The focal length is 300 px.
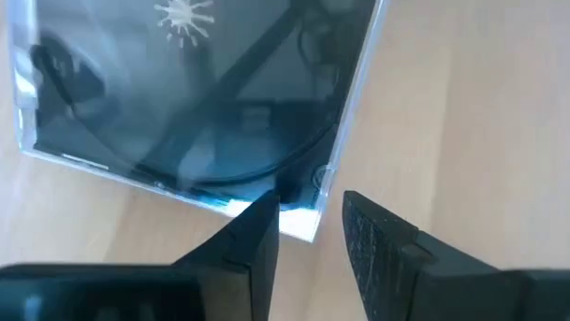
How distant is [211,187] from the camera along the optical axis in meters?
0.121

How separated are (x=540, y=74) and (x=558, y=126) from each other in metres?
0.028

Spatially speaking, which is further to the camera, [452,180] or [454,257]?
[452,180]

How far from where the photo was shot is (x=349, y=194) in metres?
0.105

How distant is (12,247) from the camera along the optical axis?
130mm

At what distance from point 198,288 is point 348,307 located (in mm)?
107

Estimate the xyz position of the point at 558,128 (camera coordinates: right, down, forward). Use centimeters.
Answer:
(13.0, -1.5, 14.5)

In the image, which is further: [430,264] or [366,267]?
[366,267]

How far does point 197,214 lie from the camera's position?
136mm

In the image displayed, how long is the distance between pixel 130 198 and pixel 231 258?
97mm

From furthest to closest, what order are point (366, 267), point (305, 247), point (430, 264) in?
point (305, 247)
point (366, 267)
point (430, 264)

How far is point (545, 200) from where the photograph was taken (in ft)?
0.446

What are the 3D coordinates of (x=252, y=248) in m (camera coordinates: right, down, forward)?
(-0.007, 0.019, 0.066)

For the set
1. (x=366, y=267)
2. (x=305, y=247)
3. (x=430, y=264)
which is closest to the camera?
(x=430, y=264)

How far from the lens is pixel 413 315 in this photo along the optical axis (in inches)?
2.42

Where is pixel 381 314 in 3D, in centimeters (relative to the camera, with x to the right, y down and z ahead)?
(2.4, 3.9, 7.6)

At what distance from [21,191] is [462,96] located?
0.699ft

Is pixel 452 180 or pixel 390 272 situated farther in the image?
pixel 452 180

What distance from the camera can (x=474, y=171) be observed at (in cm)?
14.0

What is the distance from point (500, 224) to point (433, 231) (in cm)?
3.0

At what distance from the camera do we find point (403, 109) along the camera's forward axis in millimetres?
147

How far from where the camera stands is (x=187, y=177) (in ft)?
0.398

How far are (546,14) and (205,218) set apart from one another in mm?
203
